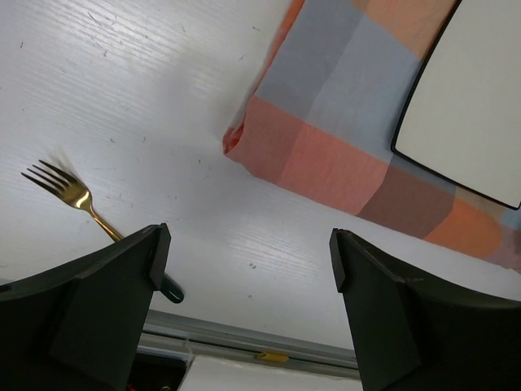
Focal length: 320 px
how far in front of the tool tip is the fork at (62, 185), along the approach Estimated 10.0 cm.
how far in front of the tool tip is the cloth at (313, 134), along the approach Estimated 15.7 cm.
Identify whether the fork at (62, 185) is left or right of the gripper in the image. It's left for the fork at (62, 185).
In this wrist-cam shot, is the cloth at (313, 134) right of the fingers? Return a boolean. True
